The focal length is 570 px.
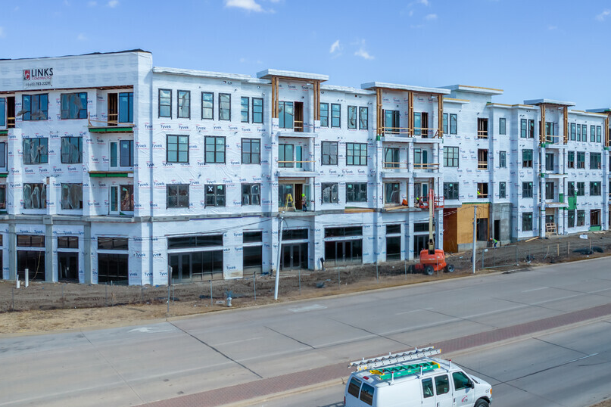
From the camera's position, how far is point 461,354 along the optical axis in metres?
23.7

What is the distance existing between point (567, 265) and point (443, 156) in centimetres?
1658

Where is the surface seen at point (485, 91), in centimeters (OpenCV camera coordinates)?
(1961, -1215, 6021)

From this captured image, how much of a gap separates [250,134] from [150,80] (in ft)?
28.4

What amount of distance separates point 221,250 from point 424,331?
876 inches

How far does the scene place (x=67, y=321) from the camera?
32.0 m

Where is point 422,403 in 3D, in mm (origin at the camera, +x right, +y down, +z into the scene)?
(3227, 5464, 15632)

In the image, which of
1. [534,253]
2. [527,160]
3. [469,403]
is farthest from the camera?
[527,160]

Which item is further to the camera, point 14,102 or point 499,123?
point 499,123

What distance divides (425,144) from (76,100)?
3153 centimetres

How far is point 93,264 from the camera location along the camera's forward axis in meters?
44.7

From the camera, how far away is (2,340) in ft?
94.5

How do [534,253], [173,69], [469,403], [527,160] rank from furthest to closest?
[527,160], [534,253], [173,69], [469,403]

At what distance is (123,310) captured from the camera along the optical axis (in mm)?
34623

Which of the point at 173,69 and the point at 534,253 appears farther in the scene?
the point at 534,253

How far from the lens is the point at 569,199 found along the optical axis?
68448 mm

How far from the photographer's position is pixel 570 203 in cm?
6852

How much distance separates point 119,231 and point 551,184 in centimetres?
5035

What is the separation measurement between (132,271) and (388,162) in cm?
2476

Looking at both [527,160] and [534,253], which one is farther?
[527,160]

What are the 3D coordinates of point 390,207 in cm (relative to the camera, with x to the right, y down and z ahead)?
(807, 38, 5359)

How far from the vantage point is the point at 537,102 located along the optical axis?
65762 millimetres

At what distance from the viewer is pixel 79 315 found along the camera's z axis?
33271 millimetres
